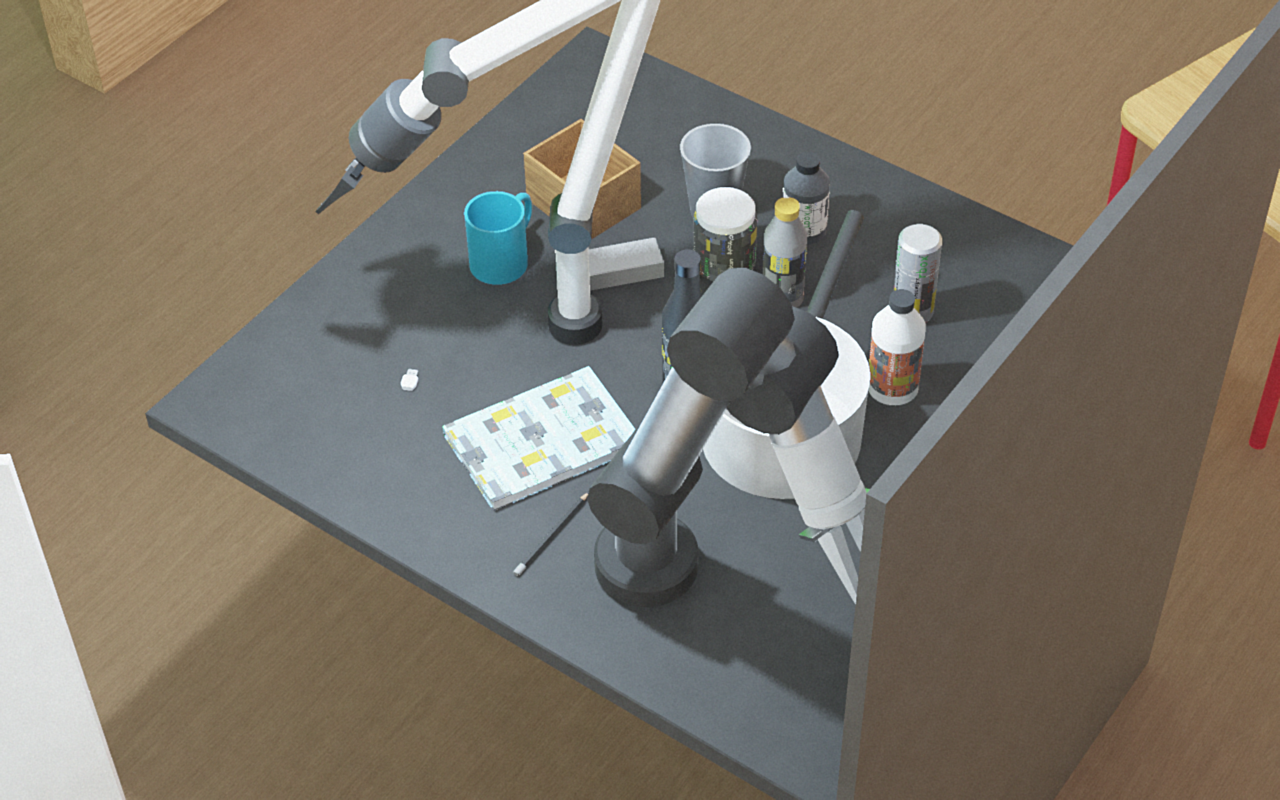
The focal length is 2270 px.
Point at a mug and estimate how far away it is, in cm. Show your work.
Pixel: (498, 236)
Edge pixels: (498, 192), (498, 284)
Apparent size = 284 - 192 = 92 px
Physical size ~ 11.9 cm
Depth = focal length * physical size / apparent size = 2270 * 11.9 / 92 = 293.6 cm
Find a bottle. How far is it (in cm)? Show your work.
Pixel: (896, 350)
Edge pixels: (871, 344), (922, 349)
Apparent size = sqrt((922 - 871)**2 + (349 - 344)**2) = 51 px
Physical size ~ 6.2 cm
Depth = focal length * physical size / apparent size = 2270 * 6.2 / 51 = 276.0 cm
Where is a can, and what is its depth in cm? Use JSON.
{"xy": [919, 266], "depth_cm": 279.9}
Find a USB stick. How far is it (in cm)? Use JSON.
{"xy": [410, 380], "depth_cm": 281.6}
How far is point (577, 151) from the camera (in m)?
2.657
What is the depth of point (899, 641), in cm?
221.0
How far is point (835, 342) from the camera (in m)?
2.339
